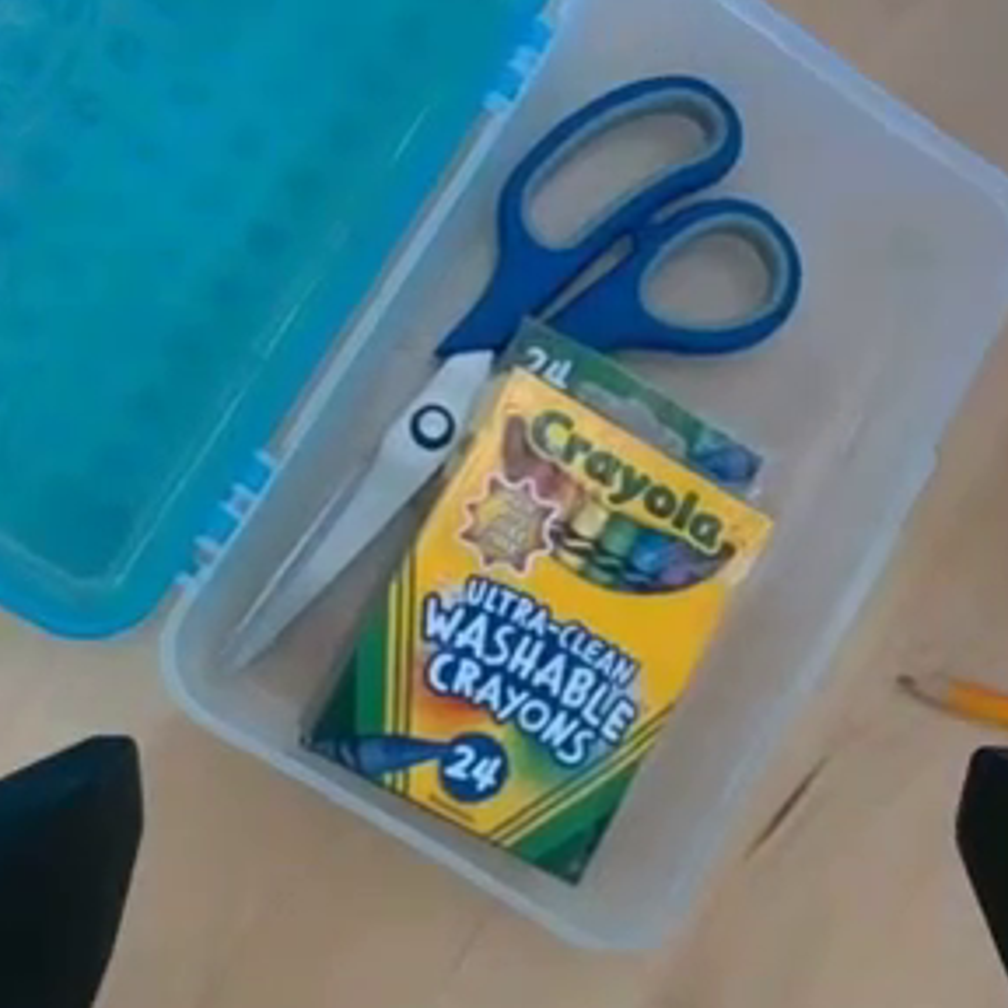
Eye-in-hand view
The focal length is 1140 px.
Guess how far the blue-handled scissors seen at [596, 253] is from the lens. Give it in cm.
Estimated at 29.0 cm.
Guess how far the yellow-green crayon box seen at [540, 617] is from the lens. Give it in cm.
Estimated at 25.6 cm.
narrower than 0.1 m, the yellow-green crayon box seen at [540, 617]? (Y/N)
Y
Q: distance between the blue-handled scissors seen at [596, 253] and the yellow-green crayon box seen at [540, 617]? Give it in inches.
It comes to 4.0 in.
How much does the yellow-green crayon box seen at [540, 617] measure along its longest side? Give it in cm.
11.9 cm or so.
